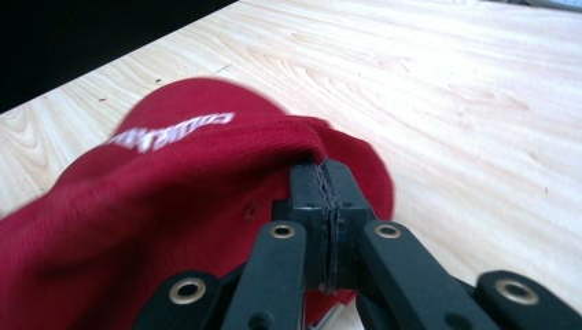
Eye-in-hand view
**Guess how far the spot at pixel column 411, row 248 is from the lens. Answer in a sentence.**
It's 6.5 centimeters away.

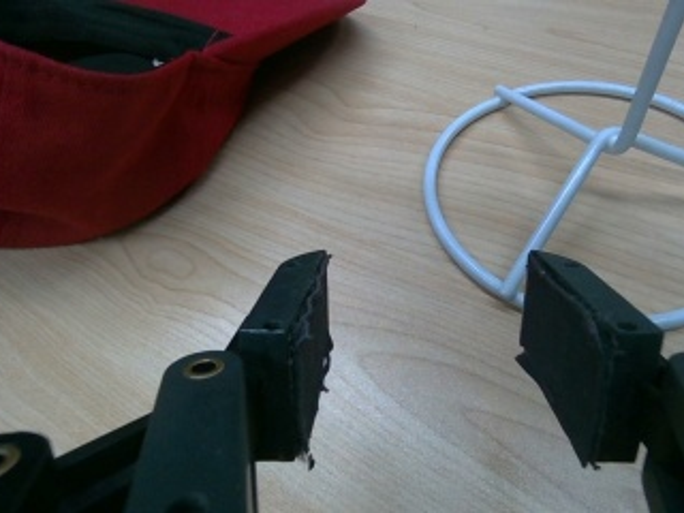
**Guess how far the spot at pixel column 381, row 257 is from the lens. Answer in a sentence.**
It's 18.4 centimeters away.

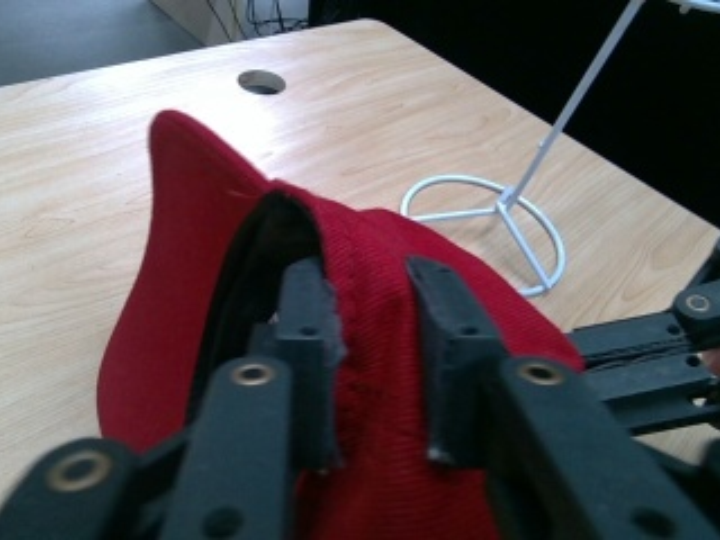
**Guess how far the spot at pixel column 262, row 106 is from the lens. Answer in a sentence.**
It's 46.2 centimeters away.

